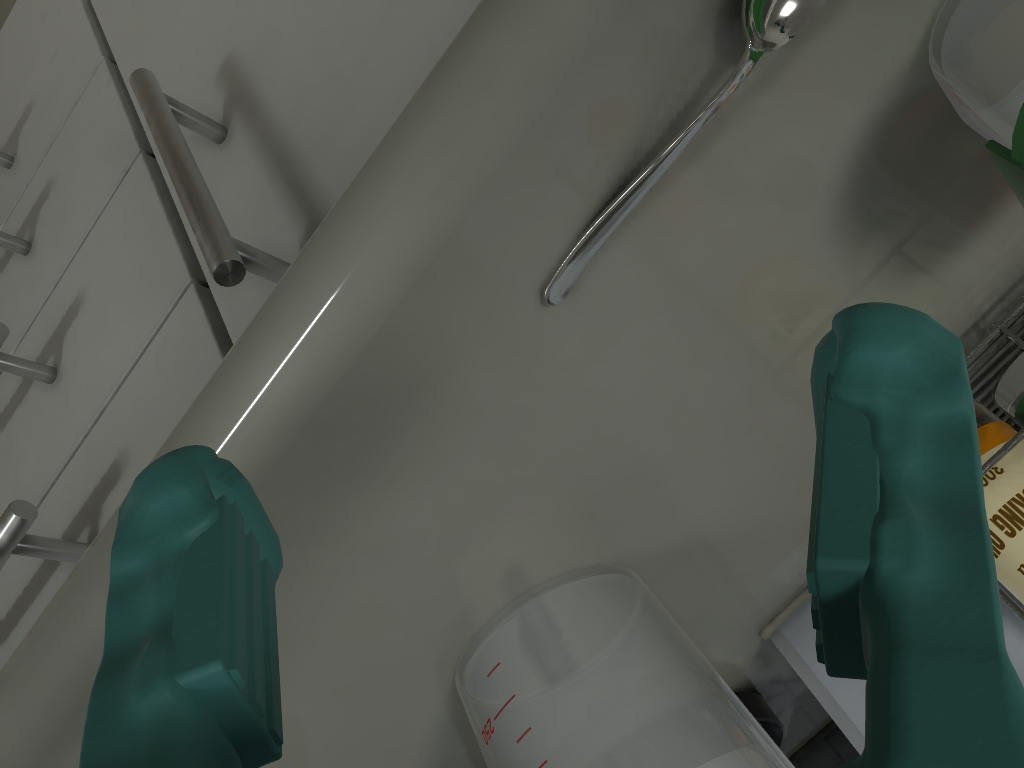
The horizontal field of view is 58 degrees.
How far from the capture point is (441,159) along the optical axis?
24.9 cm

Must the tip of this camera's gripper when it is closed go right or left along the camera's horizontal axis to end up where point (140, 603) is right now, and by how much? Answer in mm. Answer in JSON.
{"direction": "left", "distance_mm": 44}

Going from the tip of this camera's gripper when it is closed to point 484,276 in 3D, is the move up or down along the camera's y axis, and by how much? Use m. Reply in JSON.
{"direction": "up", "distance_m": 0.040}

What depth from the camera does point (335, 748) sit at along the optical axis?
0.415 m

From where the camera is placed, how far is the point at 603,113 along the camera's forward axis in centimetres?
25.6

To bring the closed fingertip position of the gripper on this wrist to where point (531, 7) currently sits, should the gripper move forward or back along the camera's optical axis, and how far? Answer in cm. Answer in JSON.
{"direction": "forward", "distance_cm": 11.4}

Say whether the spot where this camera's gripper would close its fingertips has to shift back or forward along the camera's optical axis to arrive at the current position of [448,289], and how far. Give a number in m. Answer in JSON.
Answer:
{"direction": "forward", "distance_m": 0.149}

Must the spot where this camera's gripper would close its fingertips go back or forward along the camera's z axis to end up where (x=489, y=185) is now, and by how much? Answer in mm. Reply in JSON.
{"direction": "forward", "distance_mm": 131}

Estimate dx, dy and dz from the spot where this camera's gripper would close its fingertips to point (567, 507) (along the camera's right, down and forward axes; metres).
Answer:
(0.021, 0.042, 0.252)

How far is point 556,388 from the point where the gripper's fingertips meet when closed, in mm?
201

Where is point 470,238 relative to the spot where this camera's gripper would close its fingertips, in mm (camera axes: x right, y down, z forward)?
(-14, -49, 140)

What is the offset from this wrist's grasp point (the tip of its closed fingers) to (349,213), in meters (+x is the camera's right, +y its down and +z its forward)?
(-0.048, -0.056, 0.137)

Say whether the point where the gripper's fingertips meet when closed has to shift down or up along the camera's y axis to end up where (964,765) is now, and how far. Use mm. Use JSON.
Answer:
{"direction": "down", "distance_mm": 19}

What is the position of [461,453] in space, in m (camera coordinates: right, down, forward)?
(-0.018, 0.024, 0.322)

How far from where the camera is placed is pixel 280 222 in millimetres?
391

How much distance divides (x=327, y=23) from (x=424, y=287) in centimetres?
20.6

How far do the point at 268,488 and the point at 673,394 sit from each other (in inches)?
6.19

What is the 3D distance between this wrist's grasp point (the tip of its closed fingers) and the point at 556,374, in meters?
0.196

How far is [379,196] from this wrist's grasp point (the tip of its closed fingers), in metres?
0.150

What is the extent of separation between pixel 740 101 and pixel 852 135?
5.6cm
